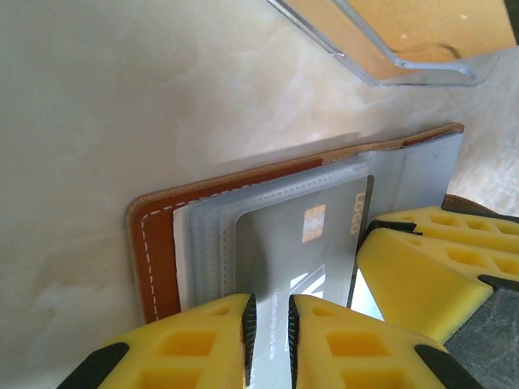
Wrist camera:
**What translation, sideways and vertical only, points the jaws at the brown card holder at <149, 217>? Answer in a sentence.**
The lateral and vertical move bringing the gripper in line with the brown card holder at <149, 217> is 26 millimetres left and 35 millimetres up.

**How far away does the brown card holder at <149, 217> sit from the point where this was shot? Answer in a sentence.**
The depth of the brown card holder at <149, 217> is 71 millimetres.

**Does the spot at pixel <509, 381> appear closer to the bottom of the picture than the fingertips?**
Yes.

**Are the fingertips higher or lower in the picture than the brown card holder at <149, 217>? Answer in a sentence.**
The fingertips are lower in the picture.

